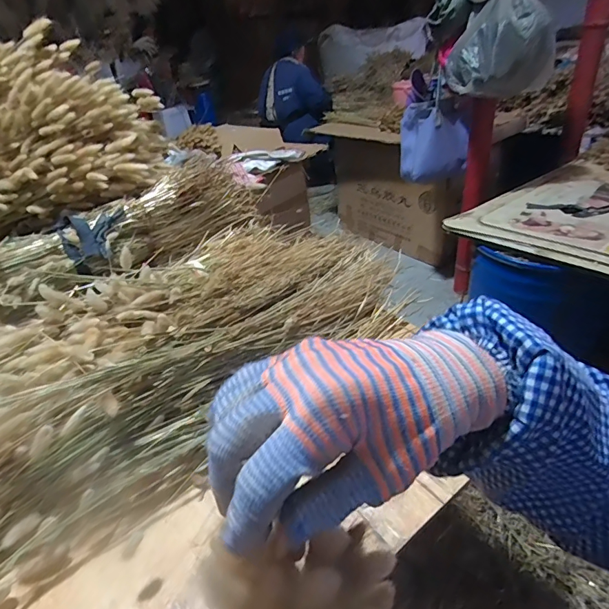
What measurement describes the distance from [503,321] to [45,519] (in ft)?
1.650

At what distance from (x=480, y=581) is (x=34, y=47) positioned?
144.4 centimetres

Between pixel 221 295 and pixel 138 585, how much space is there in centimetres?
40.6

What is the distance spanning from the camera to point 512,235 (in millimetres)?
1109

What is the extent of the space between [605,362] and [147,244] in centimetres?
137.0

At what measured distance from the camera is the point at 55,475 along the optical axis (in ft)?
1.566

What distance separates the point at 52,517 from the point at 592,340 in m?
1.397

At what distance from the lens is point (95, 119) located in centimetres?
88.2

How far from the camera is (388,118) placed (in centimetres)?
199.1

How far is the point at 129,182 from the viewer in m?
0.907

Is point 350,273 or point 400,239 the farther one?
point 400,239

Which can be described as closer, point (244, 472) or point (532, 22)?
point (244, 472)

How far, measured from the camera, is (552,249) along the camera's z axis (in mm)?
1039

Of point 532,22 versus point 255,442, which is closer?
point 255,442

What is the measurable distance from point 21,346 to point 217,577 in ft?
1.751

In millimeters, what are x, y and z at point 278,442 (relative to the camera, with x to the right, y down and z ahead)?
(-10, 54, 165)

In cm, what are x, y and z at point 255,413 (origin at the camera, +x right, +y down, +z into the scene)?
(-2.0, 4.6, 17.7)

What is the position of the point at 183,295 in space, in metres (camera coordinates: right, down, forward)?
(-0.194, -0.015, 0.676)

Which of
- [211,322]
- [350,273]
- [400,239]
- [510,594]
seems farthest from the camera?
[400,239]

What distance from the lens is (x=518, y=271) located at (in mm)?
1082

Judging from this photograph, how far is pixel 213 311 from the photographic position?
2.202 ft

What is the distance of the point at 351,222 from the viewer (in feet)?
8.492

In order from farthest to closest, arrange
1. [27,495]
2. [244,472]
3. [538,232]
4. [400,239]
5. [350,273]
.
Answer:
[400,239], [538,232], [350,273], [27,495], [244,472]
